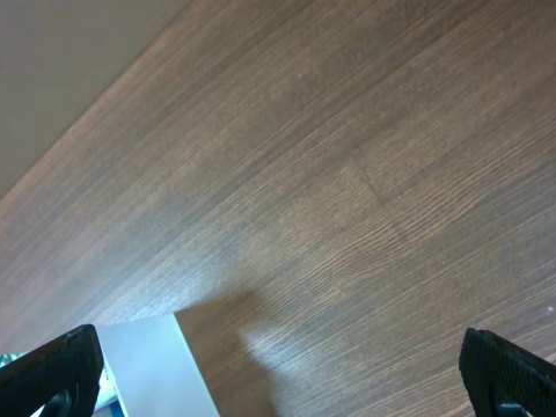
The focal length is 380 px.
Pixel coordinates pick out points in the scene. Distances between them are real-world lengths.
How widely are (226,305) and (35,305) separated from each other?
0.285 meters

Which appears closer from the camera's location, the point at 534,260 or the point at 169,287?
the point at 534,260

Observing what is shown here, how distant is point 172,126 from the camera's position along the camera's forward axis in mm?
444

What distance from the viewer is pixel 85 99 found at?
1.615 feet

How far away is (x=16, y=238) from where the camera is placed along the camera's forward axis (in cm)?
52.5

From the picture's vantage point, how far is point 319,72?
1.242 feet

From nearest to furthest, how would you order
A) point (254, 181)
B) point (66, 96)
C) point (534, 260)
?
point (534, 260), point (254, 181), point (66, 96)

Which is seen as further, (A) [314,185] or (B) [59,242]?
(B) [59,242]

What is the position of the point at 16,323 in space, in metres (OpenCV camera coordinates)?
(-0.343, 0.152, 0.503)

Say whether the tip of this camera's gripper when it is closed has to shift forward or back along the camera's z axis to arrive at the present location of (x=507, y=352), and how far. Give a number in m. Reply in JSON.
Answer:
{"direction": "back", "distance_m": 0.019}

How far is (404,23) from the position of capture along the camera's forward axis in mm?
351

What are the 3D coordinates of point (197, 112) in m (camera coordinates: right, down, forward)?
(-0.091, -0.109, 0.432)

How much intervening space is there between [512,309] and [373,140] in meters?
0.182

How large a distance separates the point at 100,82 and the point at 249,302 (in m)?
0.340

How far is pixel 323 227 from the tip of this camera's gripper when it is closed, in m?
0.264

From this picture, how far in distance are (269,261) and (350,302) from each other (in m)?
0.088

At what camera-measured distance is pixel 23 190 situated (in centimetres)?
53.3

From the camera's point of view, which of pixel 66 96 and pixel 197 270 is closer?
pixel 197 270

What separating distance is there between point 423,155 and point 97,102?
0.413 metres

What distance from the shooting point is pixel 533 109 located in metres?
0.299

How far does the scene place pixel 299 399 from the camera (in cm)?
34.3

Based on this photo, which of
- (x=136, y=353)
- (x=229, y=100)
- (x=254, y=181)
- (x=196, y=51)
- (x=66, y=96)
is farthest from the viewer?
(x=66, y=96)

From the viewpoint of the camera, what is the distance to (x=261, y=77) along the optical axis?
0.405 metres

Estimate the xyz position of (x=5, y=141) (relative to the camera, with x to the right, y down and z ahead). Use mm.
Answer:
(-343, -84, 482)

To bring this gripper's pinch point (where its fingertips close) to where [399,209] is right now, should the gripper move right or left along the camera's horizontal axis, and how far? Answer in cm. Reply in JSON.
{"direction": "right", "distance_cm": 10.5}

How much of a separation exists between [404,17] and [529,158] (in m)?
0.173

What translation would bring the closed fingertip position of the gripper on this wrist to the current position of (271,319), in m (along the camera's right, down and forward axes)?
(-0.009, 0.072, 0.269)
